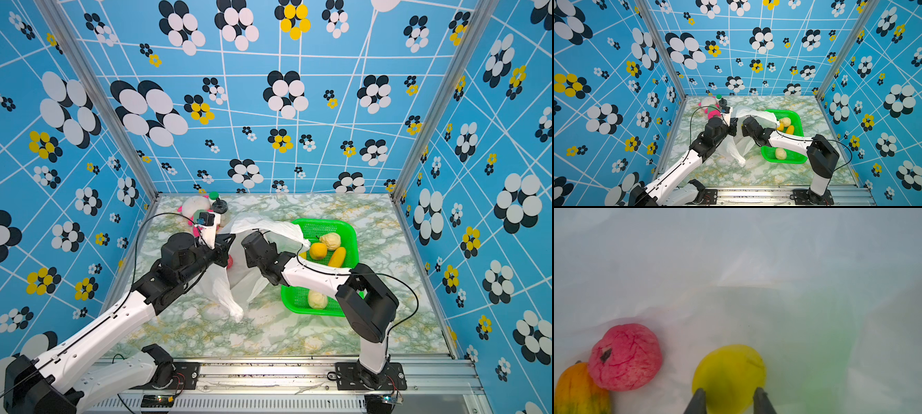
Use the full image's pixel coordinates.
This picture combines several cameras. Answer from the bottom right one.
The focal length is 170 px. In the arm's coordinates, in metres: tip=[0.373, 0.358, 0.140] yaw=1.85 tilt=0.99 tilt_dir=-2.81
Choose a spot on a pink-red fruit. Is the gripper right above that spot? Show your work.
Pink-red fruit: pixel (625, 357)
Where the gripper would land: (728, 397)
Error right in the image ~ -0.106 m
Error up in the image ~ 0.036 m
Image right, in the arm's axes = (cos(yaw), sin(yaw)) = (cos(1.85), sin(1.85)) = (-0.276, 0.961)
Image up, in the arm's axes = (-sin(yaw), cos(yaw)) = (-0.961, -0.276)
Move = error right * image right + error up * image up = -0.106 * (-0.276, 0.961) + 0.036 * (-0.961, -0.276) = (-0.005, -0.112) m
Target = tip + move = (0.373, 0.358) + (-0.005, -0.112) = (0.368, 0.246) m
Distance to move = sqrt((-0.005)**2 + (-0.112)**2) = 0.112 m
Lined up (within 0.02 m)? 0.112 >= 0.02, so no
